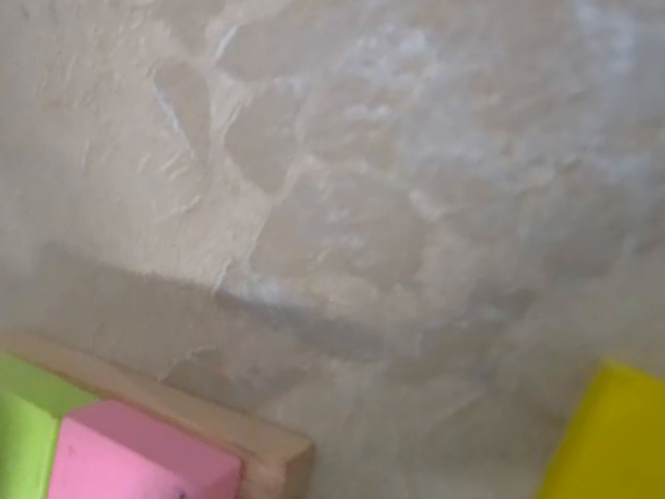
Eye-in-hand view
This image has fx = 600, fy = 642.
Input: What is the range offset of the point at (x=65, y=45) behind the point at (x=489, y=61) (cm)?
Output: 2.3 centimetres.
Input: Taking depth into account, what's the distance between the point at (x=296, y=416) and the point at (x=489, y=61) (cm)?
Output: 6.3 centimetres.
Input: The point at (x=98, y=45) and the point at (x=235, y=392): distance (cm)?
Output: 7.6 centimetres.
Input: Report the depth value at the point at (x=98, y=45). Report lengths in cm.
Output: 12.7 centimetres.
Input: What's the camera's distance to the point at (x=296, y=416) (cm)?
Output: 11.3 centimetres.
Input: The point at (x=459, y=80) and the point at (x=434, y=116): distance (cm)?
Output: 0.6 centimetres.
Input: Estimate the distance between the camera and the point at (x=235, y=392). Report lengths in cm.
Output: 11.7 centimetres.
